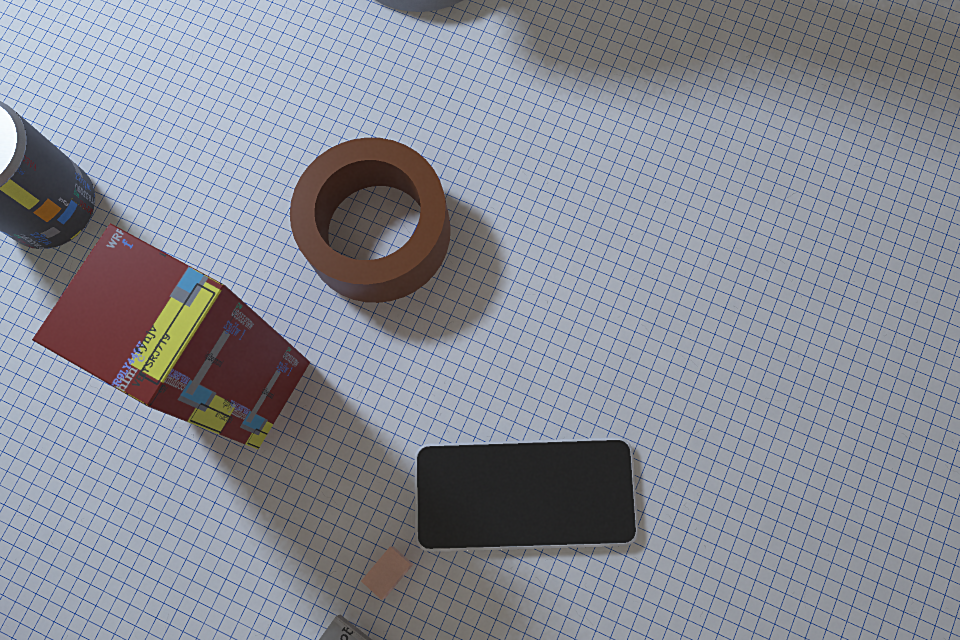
camera to pixel (210, 305) distance pls
Use m. Tell me briefly.
Answer: From the lens, pixel (210, 305) is about 0.469 m away.
camera to the block at (387, 572) distance pls
Use m. Tell me briefly.
Answer: From the lens, the block at (387, 572) is about 0.608 m away.
camera to pixel (630, 531) distance pls
Use m. Tell me briefly.
Answer: From the lens, pixel (630, 531) is about 0.617 m away.
camera to the phone at (525, 494) distance pls
Use m. Tell me briefly.
Answer: From the lens, the phone at (525, 494) is about 0.627 m away.
camera to the box at (173, 339) distance pls
Use m. Tell me briefly.
Answer: From the lens, the box at (173, 339) is about 0.465 m away.
